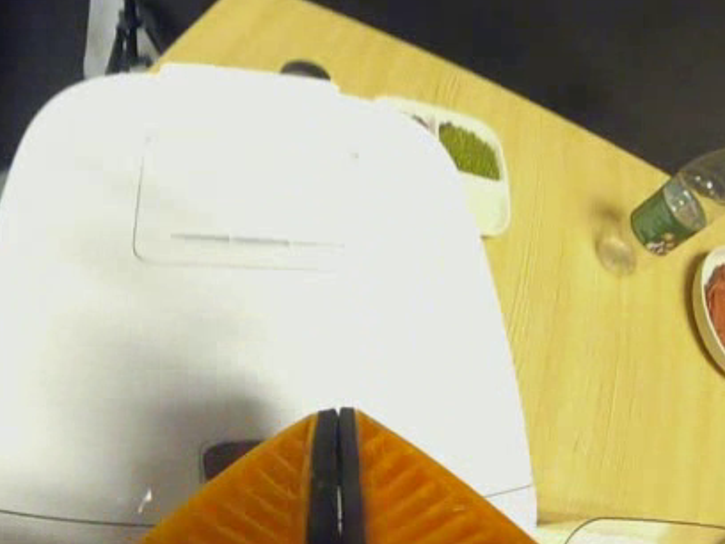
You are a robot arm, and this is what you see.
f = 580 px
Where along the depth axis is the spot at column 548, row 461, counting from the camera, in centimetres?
Estimated at 44.5 cm.
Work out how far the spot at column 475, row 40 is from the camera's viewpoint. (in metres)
Roughly 0.683 m from the viewpoint.
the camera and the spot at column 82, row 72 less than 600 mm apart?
No.
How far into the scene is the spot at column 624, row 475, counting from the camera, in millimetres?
450 mm, roughly.
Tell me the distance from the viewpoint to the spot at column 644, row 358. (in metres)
Somewhere near 0.531 m.
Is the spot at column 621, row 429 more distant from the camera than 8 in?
Yes.
